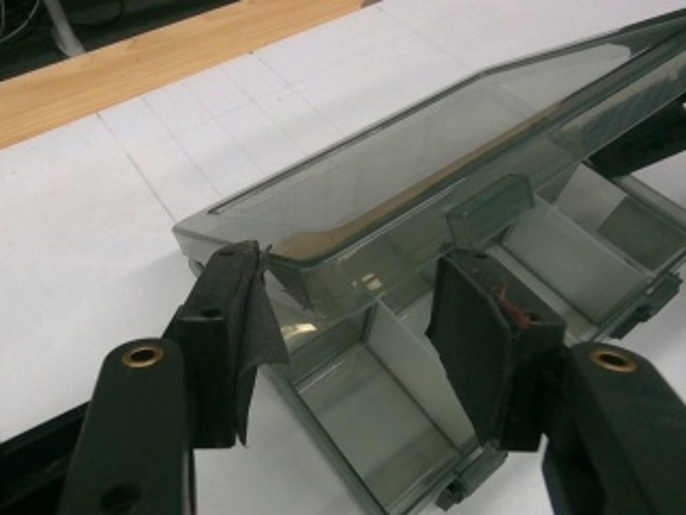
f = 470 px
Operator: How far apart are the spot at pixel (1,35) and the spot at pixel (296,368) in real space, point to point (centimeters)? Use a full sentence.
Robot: The real-world distance between the spot at pixel (1,35) and the spot at pixel (296,368) is approximately 177 cm.
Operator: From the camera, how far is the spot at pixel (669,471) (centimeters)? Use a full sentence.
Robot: From the viewpoint of this photo, the spot at pixel (669,471) is 5 cm away.
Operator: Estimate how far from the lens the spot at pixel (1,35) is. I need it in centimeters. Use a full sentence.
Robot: The depth of the spot at pixel (1,35) is 139 cm.
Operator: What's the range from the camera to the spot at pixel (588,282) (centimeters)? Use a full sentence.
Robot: Relative to the camera, the spot at pixel (588,282) sits at a depth of 22 cm.
